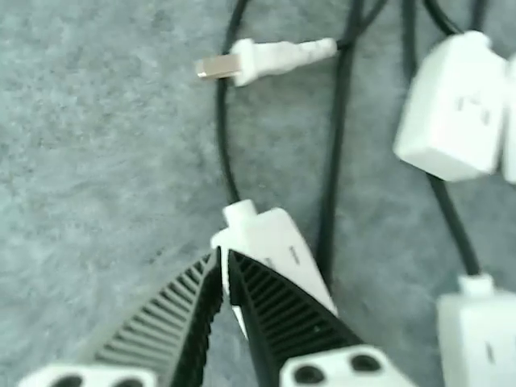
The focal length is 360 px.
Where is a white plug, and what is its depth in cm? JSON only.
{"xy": [448, 137], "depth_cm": 12.9}
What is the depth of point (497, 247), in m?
0.158
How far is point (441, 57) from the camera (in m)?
0.140
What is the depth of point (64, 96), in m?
0.149
